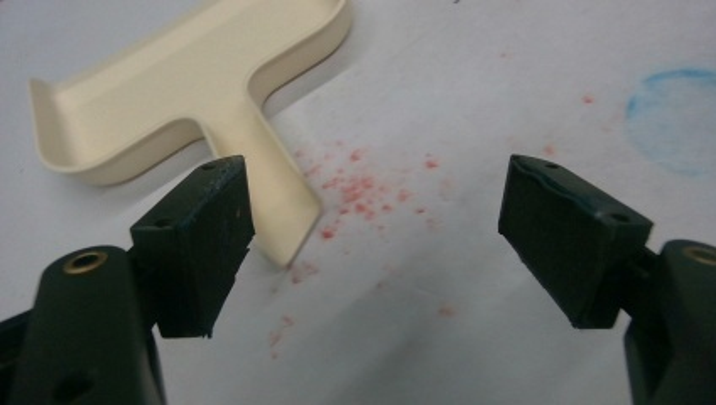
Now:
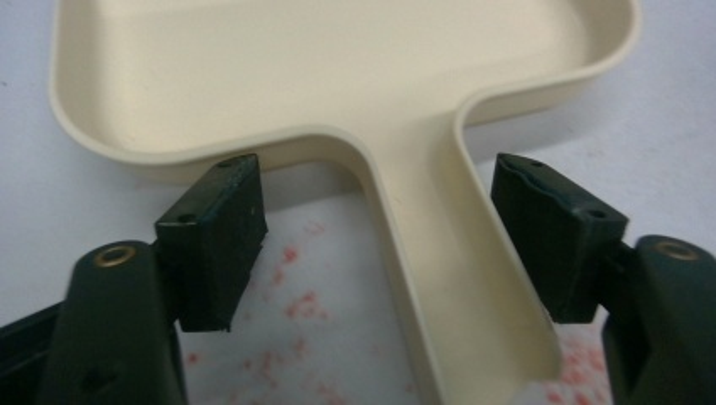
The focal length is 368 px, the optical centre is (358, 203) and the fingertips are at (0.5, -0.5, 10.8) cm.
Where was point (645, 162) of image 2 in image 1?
[390, 66]
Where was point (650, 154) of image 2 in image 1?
[393, 59]
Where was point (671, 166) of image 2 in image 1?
[407, 61]
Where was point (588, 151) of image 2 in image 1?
[355, 72]
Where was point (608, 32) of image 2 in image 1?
out of view
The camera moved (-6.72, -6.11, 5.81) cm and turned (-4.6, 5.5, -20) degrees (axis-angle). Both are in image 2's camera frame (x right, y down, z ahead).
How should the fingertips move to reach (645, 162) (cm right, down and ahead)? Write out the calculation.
Match in image 1: (390, 66)
Lens distortion: small
Without the rotation = (390, 66) rotated by (4.6, -5.5, 20) degrees = (407, 47)
Parallax in x = 407 − 645 = -238 px
Pixels from centre = 407 − 358 = 49 px
Depth = (focal length × move right − pixels from centre × move ahead) ÷ parallax = (368 × (-6.72) − 49 × 5.81) ÷ (-238) = (-2472.96 − 284.69) ÷ (-238) = -2757.65 ÷ (-238) = 11.6 cm
Right of the camera ≈ 9.2 cm
Down from the camera ≈ -1.3 cm
From the fingertips = (right, down, depth) − fingertips = (9.2, -1.3, 11.6) − (0.5, -0.5, 10.8) = (8.7, -0.8, 0.8) cm
Between the fingers? no
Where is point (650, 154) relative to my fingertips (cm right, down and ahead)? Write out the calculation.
Match in image 1: (393, 59)
Lens distortion: small
Without the rotation = (393, 59) rotated by (4.6, -5.5, 20) degrees = (412, 41)
Parallax in x = 412 − 650 = -238 px
Pixels from centre = 412 − 358 = 54 px
Depth = (focal length × move right − pixels from centre × move ahead) ÷ parallax = (368 × (-6.72) − 54 × 5.81) ÷ (-238) = (-2472.96 − 313.74) ÷ (-238) = -2786.7 ÷ (-238) = 11.7 cm
Right of the camera = (x − centre x) × depth ÷ focal length = (650 − 358) × 11.7 ÷ 368 = 9.3 cm
Down from the camera = (y − centre y) × depth ÷ focal length = (154 − 203) × 11.7 ÷ 368 = -1.6 cm
From the fingertips = (right, down, depth) − fingertips = (9.3, -1.6, 11.7) − (0.5, -0.5, 10.8) = (8.8, -1.1, 0.9) cm
Between the fingers? no
